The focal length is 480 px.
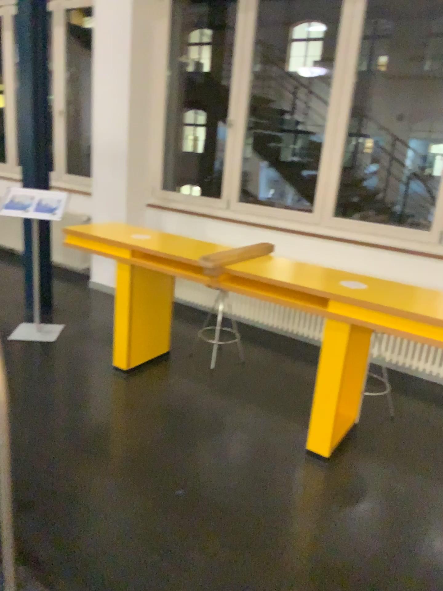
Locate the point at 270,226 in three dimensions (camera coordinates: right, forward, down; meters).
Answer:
(0.42, 4.08, -0.53)

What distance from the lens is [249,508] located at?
2.10 metres

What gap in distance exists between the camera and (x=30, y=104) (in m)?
3.70

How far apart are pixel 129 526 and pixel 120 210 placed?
10.6ft

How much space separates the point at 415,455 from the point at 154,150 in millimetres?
3408

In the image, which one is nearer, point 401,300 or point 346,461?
point 401,300

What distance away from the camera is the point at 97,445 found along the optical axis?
7.95ft

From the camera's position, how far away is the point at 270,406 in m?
2.95

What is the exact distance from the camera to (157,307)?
3.31 metres

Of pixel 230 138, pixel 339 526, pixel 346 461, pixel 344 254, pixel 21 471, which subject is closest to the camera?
pixel 339 526

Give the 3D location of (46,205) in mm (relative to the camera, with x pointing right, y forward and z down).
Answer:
(-1201, 3322, -575)

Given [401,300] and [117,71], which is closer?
[401,300]

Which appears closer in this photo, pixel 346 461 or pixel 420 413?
pixel 346 461

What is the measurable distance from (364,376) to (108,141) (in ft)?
10.0

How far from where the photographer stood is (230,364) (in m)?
3.48

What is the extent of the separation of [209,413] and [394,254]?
6.02 feet

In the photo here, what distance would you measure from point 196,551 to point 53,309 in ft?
9.27

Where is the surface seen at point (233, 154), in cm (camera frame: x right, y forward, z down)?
(11, 419, -117)

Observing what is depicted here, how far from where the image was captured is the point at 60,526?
6.26ft

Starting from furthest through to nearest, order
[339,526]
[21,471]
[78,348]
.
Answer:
[78,348] > [21,471] > [339,526]

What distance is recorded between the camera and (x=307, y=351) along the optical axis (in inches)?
150

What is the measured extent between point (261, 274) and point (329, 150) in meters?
1.62

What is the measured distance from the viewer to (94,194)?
4.66 m
